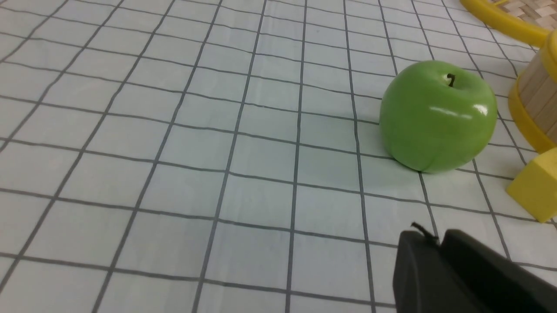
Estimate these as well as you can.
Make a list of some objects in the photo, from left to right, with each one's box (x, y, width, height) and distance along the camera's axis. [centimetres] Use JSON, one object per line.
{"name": "green apple", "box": [379, 61, 118, 112], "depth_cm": 26.2}
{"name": "yellow block", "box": [507, 148, 50, 75], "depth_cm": 28.0}
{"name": "wooden cylinder", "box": [518, 48, 39, 96], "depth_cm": 35.2}

